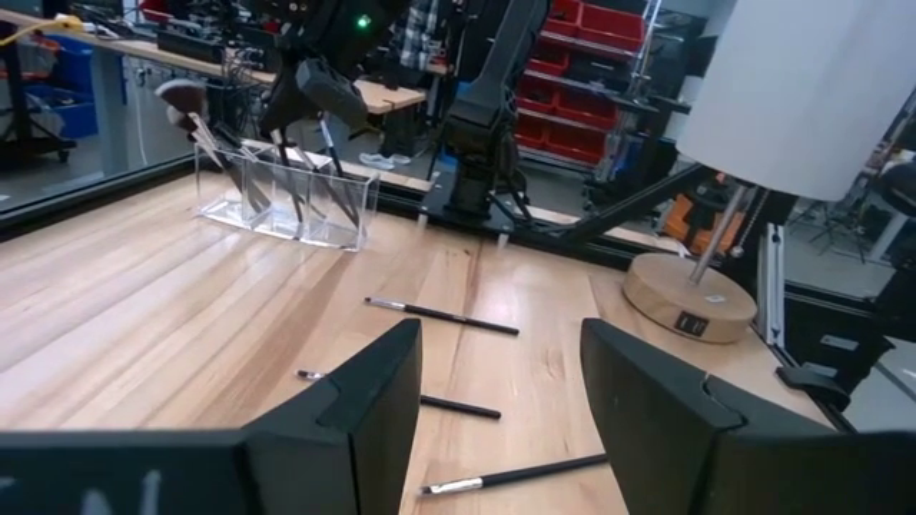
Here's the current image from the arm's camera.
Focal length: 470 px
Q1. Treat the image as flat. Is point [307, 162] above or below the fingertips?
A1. Above.

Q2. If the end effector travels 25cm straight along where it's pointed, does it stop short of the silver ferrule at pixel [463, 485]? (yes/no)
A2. No.

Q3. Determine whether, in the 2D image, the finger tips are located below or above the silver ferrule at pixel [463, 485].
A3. Above.

